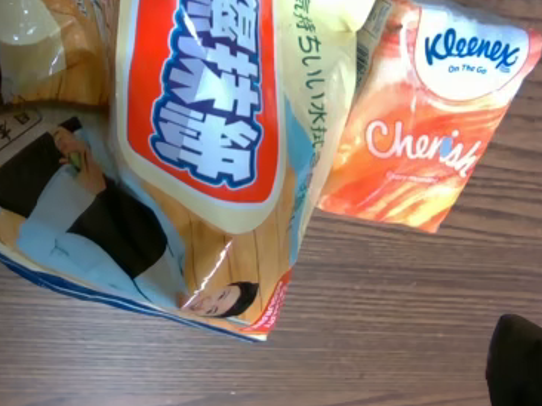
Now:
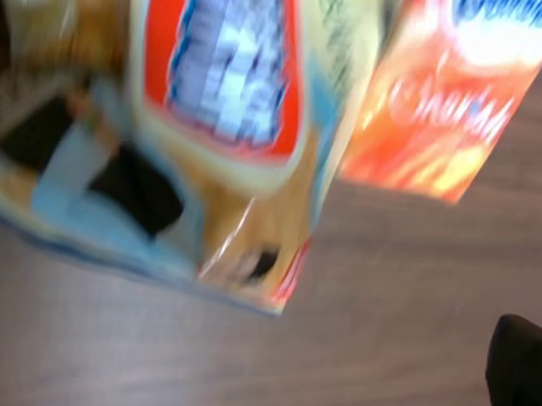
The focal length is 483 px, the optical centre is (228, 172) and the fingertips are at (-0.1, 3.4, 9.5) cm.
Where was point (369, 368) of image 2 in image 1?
[354, 393]
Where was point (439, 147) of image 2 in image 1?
[413, 184]
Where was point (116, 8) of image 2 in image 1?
[104, 51]
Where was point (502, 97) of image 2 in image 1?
[472, 135]
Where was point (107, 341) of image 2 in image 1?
[92, 368]
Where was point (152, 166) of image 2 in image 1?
[135, 206]
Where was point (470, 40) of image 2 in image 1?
[440, 83]
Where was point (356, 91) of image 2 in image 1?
[332, 132]
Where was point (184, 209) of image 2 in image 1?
[166, 246]
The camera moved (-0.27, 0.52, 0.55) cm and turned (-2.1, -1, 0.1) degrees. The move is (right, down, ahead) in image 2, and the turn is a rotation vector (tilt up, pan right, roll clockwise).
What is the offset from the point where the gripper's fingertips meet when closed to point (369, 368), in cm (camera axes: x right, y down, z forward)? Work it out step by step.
Same point in image 1: (354, 393)
Lens distortion: small
Without the rotation = (354, 393) rotated by (2.1, 1, -0.1) degrees = (361, 373)
Parallax in x = 361 - 369 = -8 px, too small to triangulate
Estimated depth: about 26.2 cm
Right of the camera = (x - centre x) * depth / focal length = (369 - 228) * 26.2 / 483 = 7.6 cm
Down from the camera = (y - centre y) * depth / focal length = (368 - 172) * 26.2 / 483 = 10.6 cm
Offset = (right, down, depth) - fingertips = (7.6, 10.6, 26.2) - (-0.1, 3.4, 9.5) = (7.7, 7.2, 16.7) cm
Would closing now pinch that exact spot? no
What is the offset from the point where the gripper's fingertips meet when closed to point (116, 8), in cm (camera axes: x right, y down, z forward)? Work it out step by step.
Same point in image 1: (104, 51)
Lens distortion: small
Without the rotation = (104, 51) rotated by (2.1, 1, -0.1) degrees = (112, 33)
Parallax in y = 33 - 8 = 25 px
Pixels from centre = 33 - 172 = -139 px
Depth = (focal length * move down - pixels from centre * move ahead) / parallax = (483 * 0.52 - (-139) * 0.55) / 25 = (251.16 - (-76.45)) / 25 = 327.61 / 25 = 13.1 cm
Right of the camera = (x - centre x) * depth / focal length = (116 - 228) * 13.1 / 483 = -3.0 cm
Down from the camera = (y - centre y) * depth / focal length = (8 - 172) * 13.1 / 483 = -4.4 cm
Offset = (right, down, depth) - fingertips = (-3.0, -4.4, 13.1) - (-0.1, 3.4, 9.5) = (-2.9, -7.8, 3.6) cm
Would closing now pinch that exact spot? no
